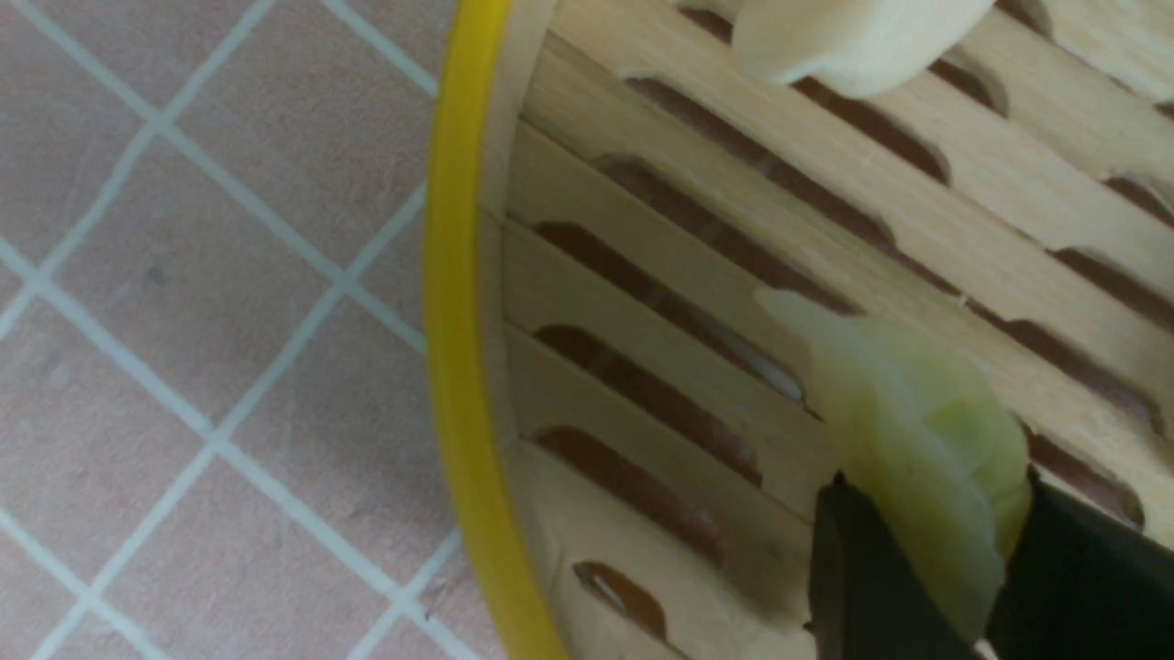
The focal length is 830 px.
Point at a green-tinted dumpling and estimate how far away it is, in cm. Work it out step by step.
Location: (918, 431)
Endpoints: (847, 478), (983, 379)
Size in pixels = √((983 - 847)² + (478 - 379)²) = 168 px
Real size ≈ 2.3 cm
Depth = focal length × real size / size in pixels = 830 × 2.3 / 168 = 11.4 cm
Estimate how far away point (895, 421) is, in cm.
11.4
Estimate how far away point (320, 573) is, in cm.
15.9
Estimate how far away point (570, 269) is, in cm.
13.2
